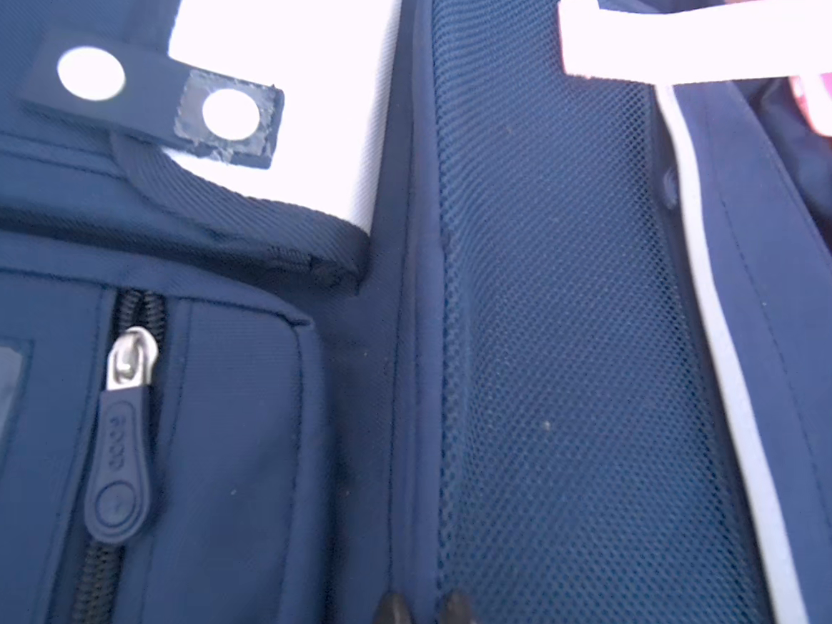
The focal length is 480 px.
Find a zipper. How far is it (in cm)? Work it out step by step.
Pixel: (118, 494)
Edges: (83, 502), (149, 512)
Apparent size = √((149 − 83)² + (512 − 502)²) = 67 px
Actual size ≈ 1.3 cm
Depth = focal length × actual size / apparent size = 480 × 1.3 / 67 = 9.3 cm
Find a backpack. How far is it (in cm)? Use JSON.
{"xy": [241, 309], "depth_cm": 12.0}
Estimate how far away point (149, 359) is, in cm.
10.9
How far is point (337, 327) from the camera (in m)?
0.13
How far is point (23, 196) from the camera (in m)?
0.11
